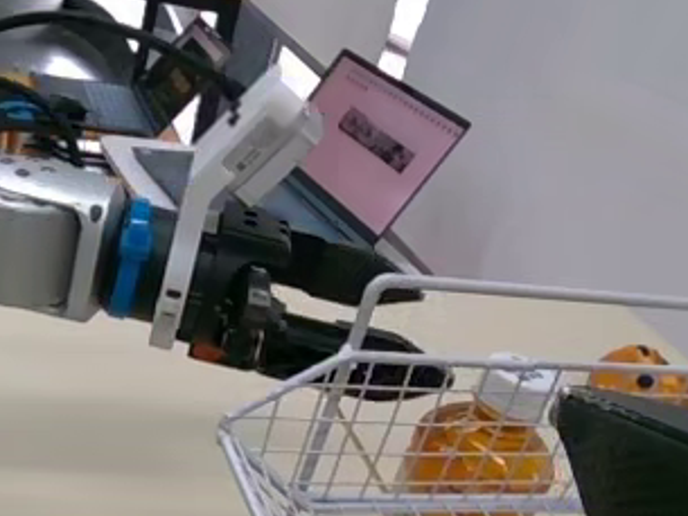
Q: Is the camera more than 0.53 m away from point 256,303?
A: no
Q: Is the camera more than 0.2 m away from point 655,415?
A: no
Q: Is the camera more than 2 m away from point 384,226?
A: no
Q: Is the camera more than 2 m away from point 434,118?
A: no
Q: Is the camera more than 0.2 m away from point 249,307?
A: yes
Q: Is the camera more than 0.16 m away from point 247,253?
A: yes
